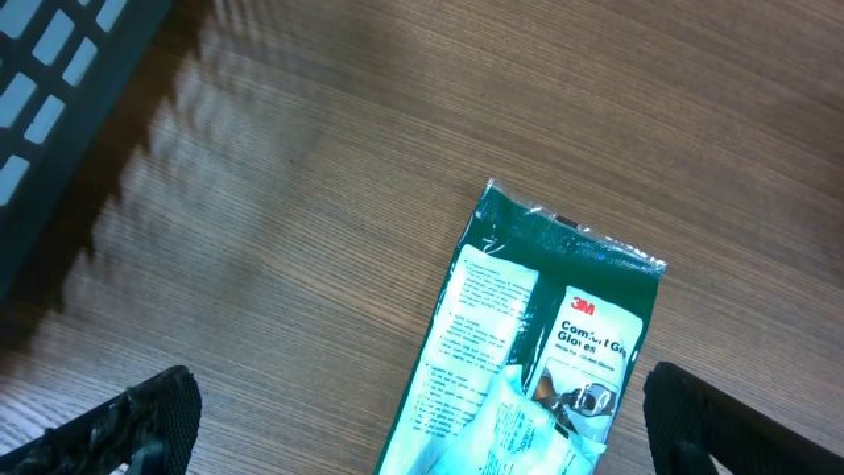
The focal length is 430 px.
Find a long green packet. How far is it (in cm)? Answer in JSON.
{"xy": [543, 309], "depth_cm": 26.8}
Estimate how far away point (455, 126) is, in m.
0.299
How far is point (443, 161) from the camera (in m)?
0.294
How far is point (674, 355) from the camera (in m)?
0.285
